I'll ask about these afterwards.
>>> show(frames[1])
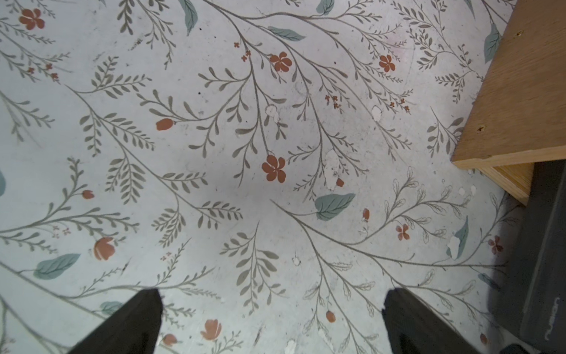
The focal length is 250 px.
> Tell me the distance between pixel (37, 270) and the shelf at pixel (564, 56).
14 in
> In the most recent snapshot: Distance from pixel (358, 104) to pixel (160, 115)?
6 in
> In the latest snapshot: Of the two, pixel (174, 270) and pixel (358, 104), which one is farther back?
Pixel (358, 104)
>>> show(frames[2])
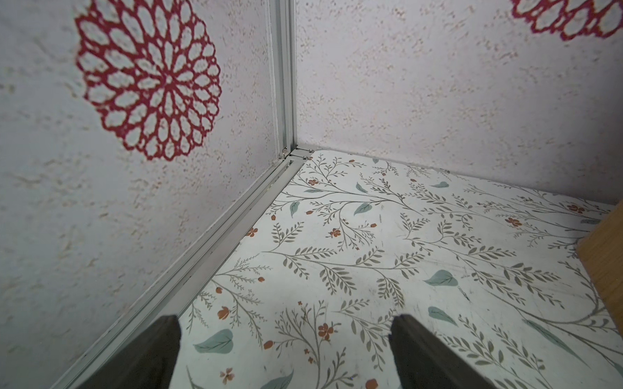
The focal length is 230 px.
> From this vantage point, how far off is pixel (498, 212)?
13 in
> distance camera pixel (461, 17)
13 in
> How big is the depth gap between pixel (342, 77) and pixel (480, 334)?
8 in
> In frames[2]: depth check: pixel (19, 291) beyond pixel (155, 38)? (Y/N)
N
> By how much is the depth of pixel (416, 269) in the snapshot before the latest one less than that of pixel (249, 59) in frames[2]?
6 in
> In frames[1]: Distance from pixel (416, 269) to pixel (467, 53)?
7 in
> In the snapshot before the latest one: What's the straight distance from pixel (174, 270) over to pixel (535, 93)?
10 in
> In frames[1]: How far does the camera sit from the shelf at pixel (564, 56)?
7 in
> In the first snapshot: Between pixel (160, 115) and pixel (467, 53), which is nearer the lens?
Pixel (160, 115)
